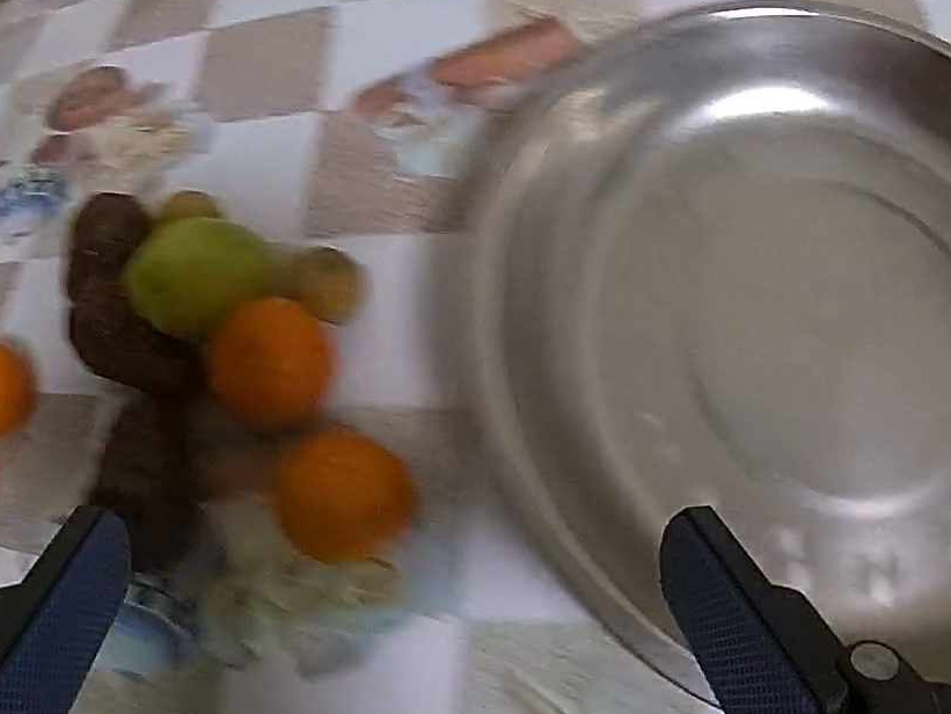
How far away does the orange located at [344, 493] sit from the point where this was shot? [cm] 17.5 cm.
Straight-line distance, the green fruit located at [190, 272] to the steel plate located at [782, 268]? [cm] 18.4 cm.
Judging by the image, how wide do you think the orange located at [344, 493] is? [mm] 35 mm.
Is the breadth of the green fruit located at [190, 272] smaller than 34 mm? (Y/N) N.
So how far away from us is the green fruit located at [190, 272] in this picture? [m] 0.207 m.
